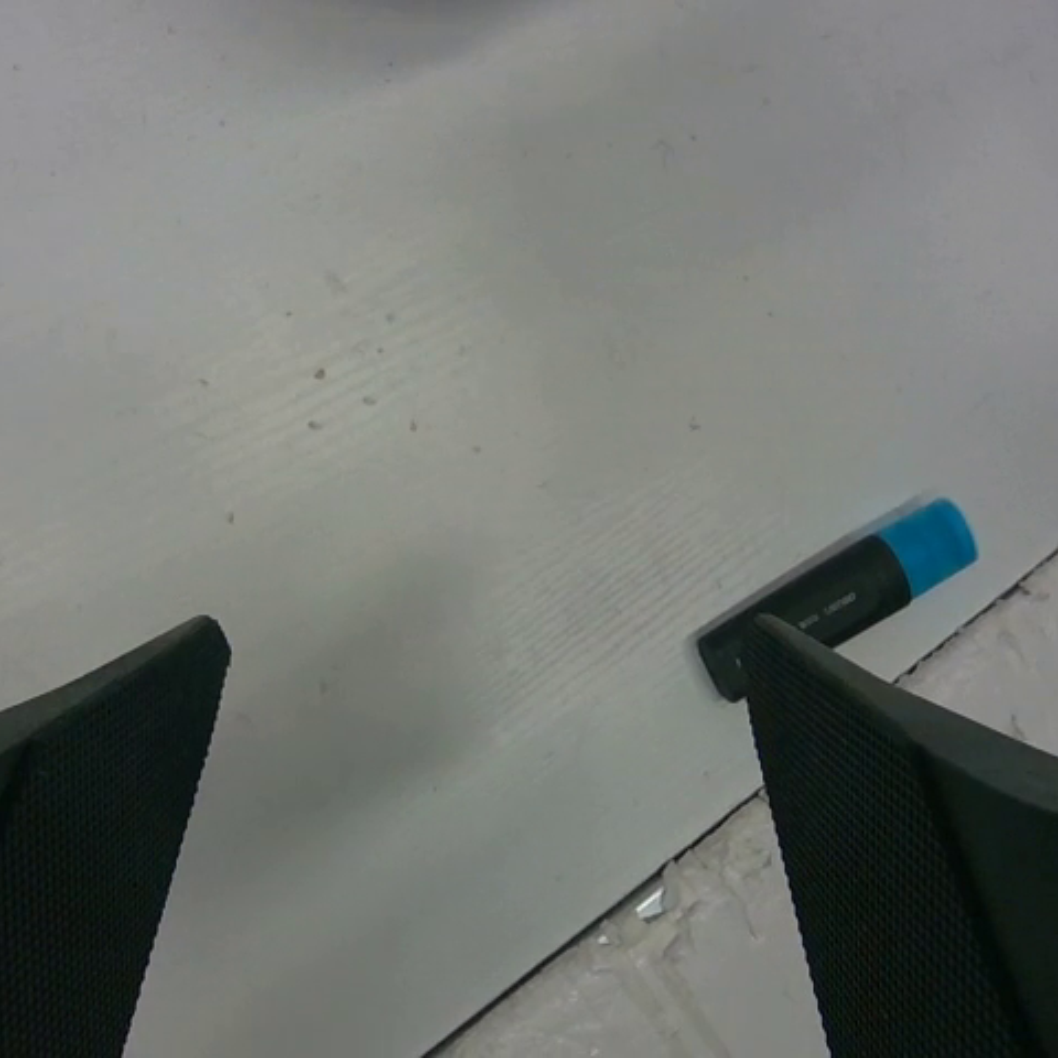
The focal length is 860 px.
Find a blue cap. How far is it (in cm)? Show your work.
Pixel: (931, 545)
Edges: (913, 511), (948, 577)
Span in pixels = √((948 - 913)² + (577 - 511)²) = 75 px
True span ≈ 2.5 cm
Distance = focal length × true span / span in pixels = 860 × 2.5 / 75 = 28.7 cm
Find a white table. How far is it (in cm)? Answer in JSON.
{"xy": [463, 265], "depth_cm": 27.1}
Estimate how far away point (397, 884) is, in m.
0.250
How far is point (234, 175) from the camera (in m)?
0.255
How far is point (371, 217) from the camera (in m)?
0.265
